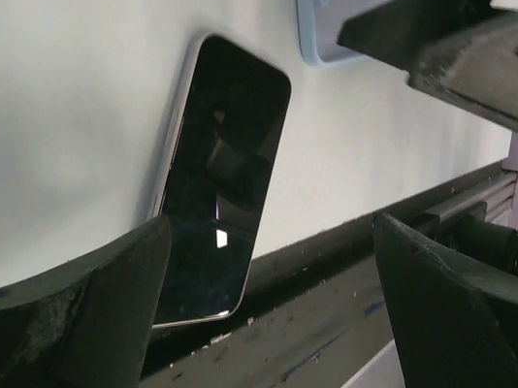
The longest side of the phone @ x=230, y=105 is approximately 14.4 cm.
